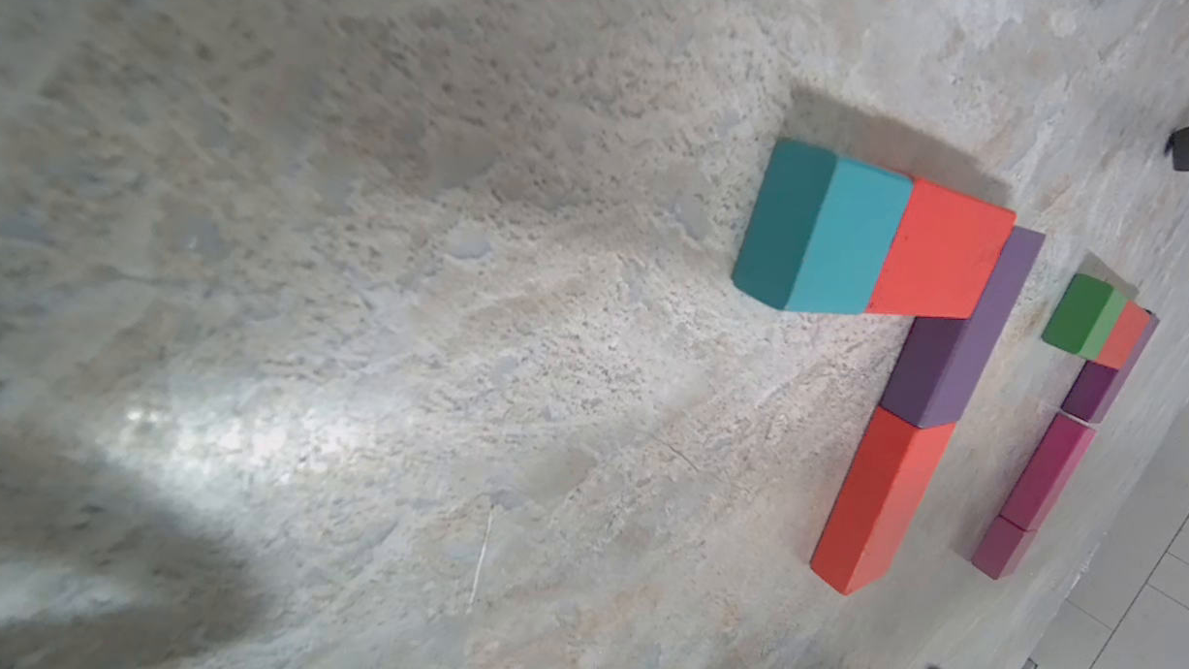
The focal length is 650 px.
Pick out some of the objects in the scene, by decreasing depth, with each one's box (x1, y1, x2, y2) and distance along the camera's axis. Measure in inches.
red block: [972, 517, 1037, 580], 14.0 in
magenta block: [1000, 413, 1096, 531], 13.4 in
purple block: [1061, 314, 1159, 425], 13.1 in
red block: [1094, 302, 1151, 370], 12.0 in
green block: [1043, 273, 1127, 360], 10.5 in
red block: [811, 407, 954, 594], 7.9 in
purple block: [881, 227, 1046, 429], 7.5 in
red block: [867, 179, 1016, 318], 6.1 in
teal block: [733, 140, 913, 313], 4.8 in

